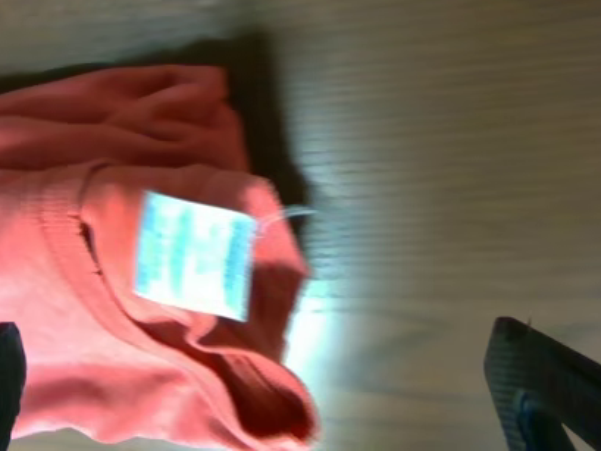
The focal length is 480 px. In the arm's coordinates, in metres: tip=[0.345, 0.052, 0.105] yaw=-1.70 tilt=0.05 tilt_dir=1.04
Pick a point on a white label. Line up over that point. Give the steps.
White label: at (194, 237)
Where the gripper would land: (259, 233)
Offset right in the image ≈ -0.018 m
Offset up in the image ≈ 0.000 m
Image right, in the arm's axes = (cos(yaw), sin(yaw)) = (cos(-1.70), sin(-1.70)) = (-0.129, -0.992)
Image up, in the arm's axes = (-sin(yaw), cos(yaw)) = (0.992, -0.129)
Move = offset right · image right + offset up · image up = -0.018 · (-0.129, -0.992) + 0.000 · (0.992, -0.129) = (0.002, 0.018) m
New position = tip + move = (0.345, 0.052) + (0.002, 0.018) = (0.347, 0.070) m
Length of the move = √(0.002² + 0.018²) = 0.018 m
Lined up to begin with (within 0.02 m)? 0.018 < 0.02, so yes
